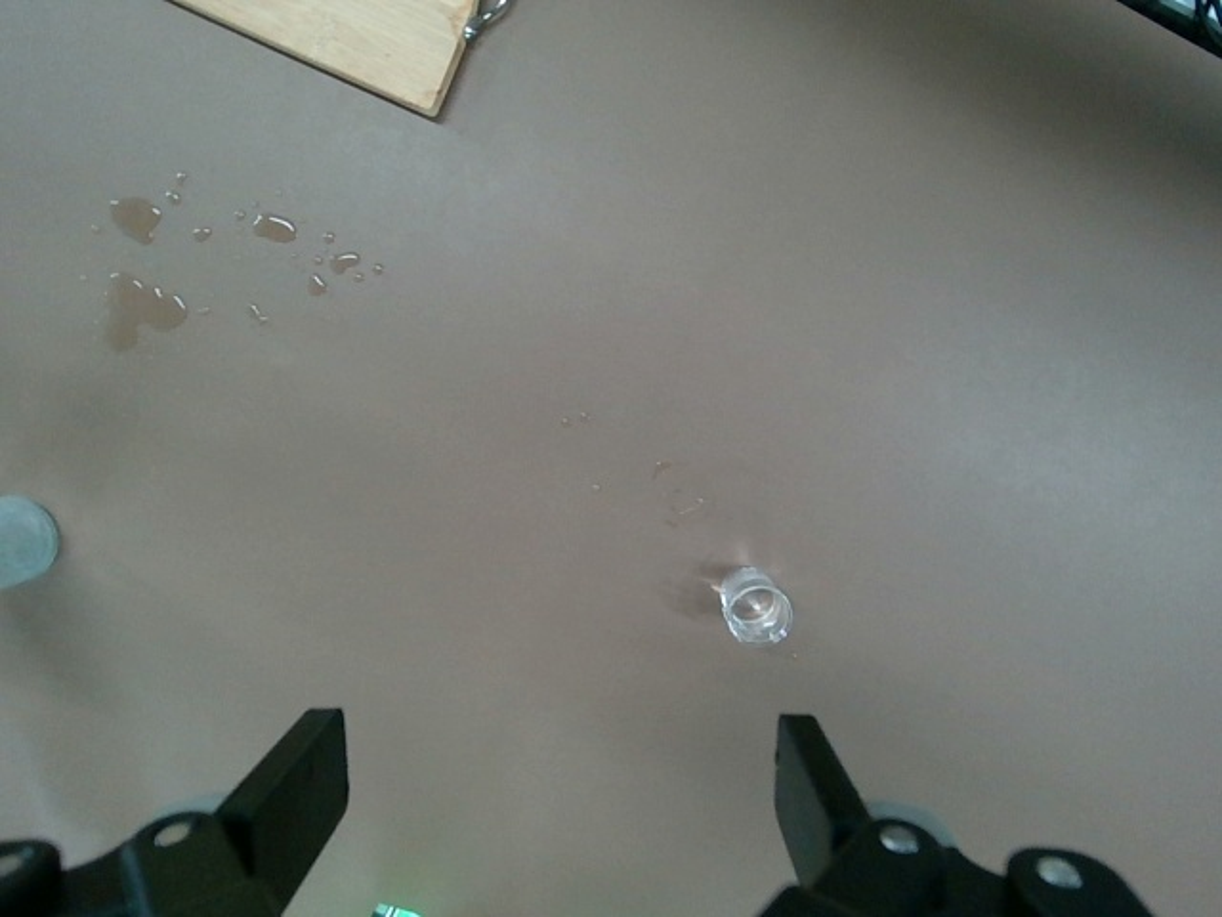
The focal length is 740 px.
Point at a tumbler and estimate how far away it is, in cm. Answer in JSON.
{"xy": [753, 608], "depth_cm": 61.9}
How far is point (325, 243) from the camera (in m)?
0.581
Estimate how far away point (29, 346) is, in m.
0.592
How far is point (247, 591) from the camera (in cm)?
62.0
